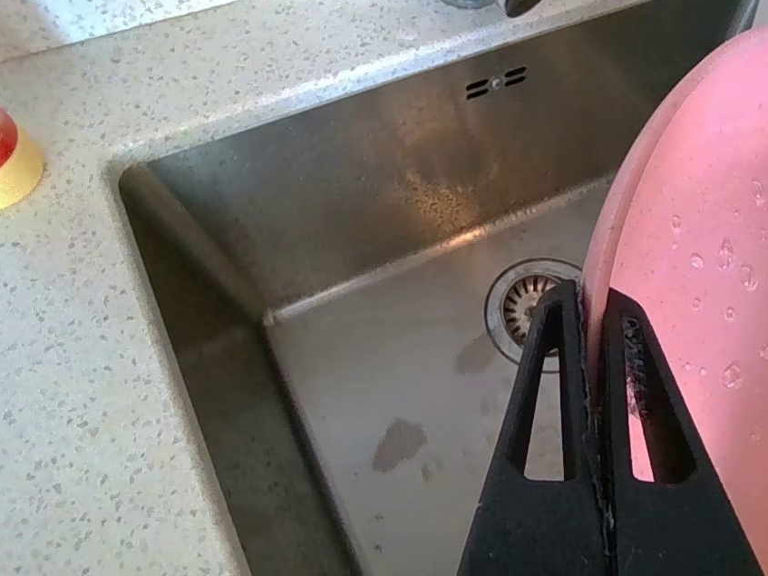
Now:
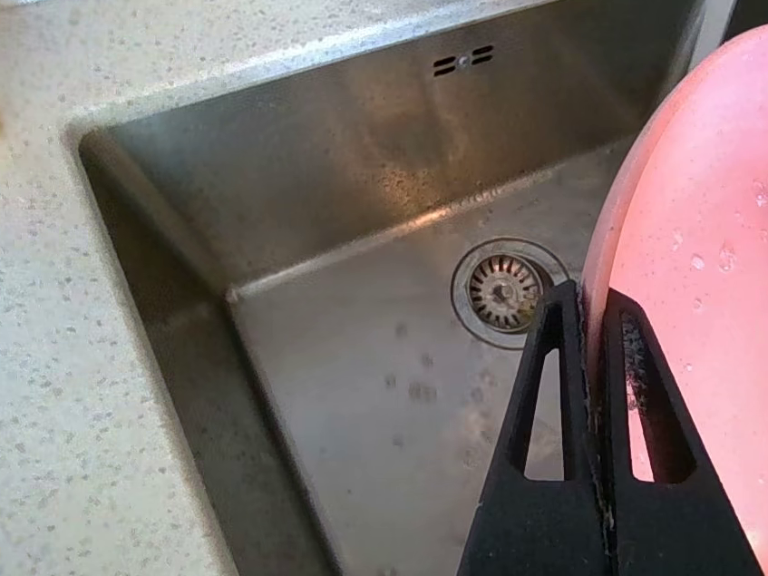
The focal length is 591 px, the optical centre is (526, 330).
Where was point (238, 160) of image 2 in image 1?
[272, 188]
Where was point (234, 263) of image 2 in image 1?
[270, 288]
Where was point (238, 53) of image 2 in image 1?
[272, 84]
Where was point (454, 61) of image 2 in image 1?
[487, 83]
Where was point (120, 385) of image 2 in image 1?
[153, 424]
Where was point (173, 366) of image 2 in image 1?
[206, 401]
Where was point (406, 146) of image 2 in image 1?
[439, 169]
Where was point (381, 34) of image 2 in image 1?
[412, 60]
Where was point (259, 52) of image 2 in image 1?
[292, 83]
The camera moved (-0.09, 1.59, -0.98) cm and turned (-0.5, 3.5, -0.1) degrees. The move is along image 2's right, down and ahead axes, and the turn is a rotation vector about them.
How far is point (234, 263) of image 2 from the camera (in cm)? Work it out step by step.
In image 1: (270, 288)
Lens distortion: small
Without the rotation = (270, 288) rotated by (0.5, -3.5, 0.1) degrees = (226, 281)
Shift in y = 281 − 263 = 18 px
Pixels from centre = 281 − 330 = -49 px
Depth = (focal length × move down − pixels from centre × move ahead) ÷ shift = (591 × 1.59 − (-49) × (-0.98)) ÷ 18 = (939.69 − 48.02) ÷ 18 = 891.67 ÷ 18 = 49.5 cm
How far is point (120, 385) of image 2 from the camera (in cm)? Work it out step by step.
In image 1: (153, 424)
Lens distortion: small
Without the rotation = (153, 424) rotated by (0.5, -3.5, 0.1) degrees = (101, 422)
Shift in y = 422 − 385 = 37 px
Pixels from centre = 422 − 330 = 92 px
Depth = (focal length × move down − pixels from centre × move ahead) ÷ shift = (591 × 1.59 − 92 × (-0.98)) ÷ 37 = (939.69 − (-90.16)) ÷ 37 = 1029.85 ÷ 37 = 27.8 cm
